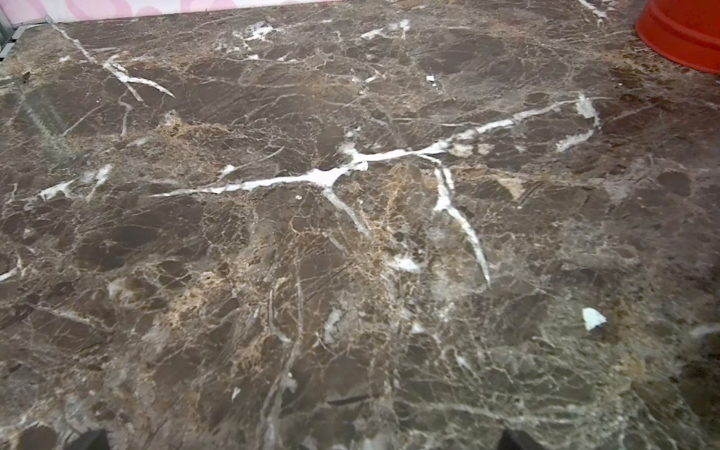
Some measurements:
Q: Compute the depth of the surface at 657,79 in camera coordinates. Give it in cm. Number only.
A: 29.4
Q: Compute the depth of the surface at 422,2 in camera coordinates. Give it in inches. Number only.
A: 13.7
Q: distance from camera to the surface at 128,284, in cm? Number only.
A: 17.8
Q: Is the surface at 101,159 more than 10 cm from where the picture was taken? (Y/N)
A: Y
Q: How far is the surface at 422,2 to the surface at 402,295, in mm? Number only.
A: 262
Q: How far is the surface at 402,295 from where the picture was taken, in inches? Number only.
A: 7.4
